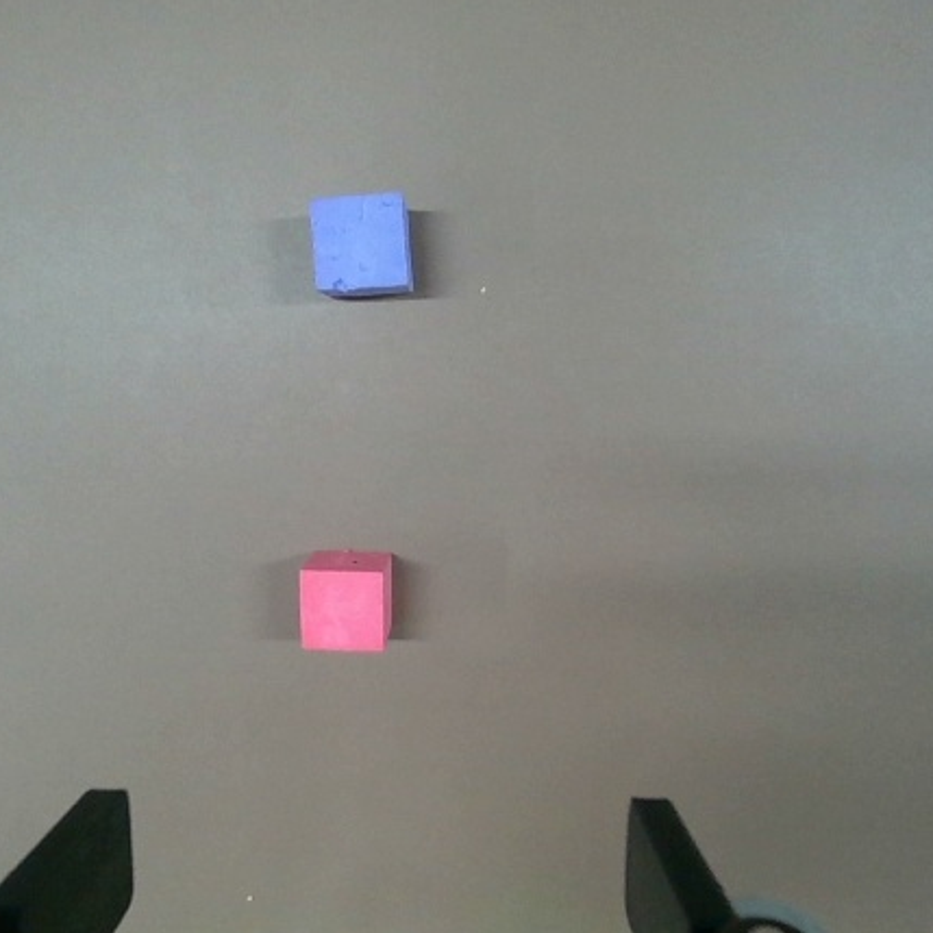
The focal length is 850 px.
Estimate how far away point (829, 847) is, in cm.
68.0
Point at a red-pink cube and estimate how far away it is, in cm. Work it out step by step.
Position in the image: (346, 583)
Edges: (346, 551), (346, 651)
Size in the image = 651 - 551 = 100 px
True size ~ 7.4 cm
Distance = focal length * true size / size in the image = 850 * 7.4 / 100 = 62.9 cm
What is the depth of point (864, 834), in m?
0.676
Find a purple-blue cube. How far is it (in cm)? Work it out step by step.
Position in the image: (362, 235)
Edges: (358, 196), (365, 294)
Size in the image = sqrt((365 - 358)**2 + (294 - 196)**2) = 98 px
True size ~ 6.2 cm
Distance = focal length * true size / size in the image = 850 * 6.2 / 98 = 53.8 cm
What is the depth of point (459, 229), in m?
0.600
